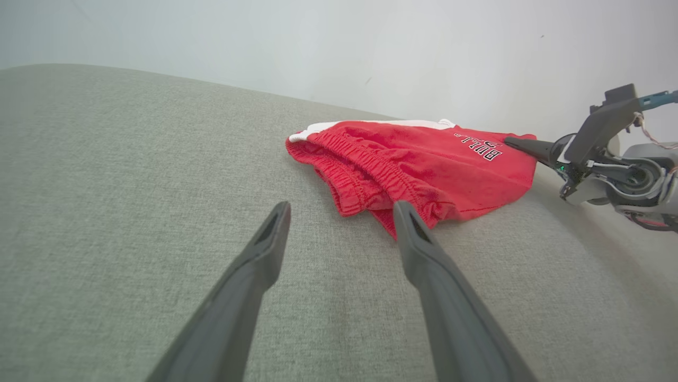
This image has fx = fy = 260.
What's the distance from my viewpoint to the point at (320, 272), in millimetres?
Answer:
158 millimetres.
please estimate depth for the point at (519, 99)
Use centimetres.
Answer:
61.5 centimetres.
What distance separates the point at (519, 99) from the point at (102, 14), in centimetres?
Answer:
90.0 centimetres.
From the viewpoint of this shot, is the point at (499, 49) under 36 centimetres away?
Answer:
Nope.
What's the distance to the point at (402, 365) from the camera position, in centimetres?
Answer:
13.3 centimetres.
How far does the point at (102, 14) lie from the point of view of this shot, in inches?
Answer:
17.5 inches.
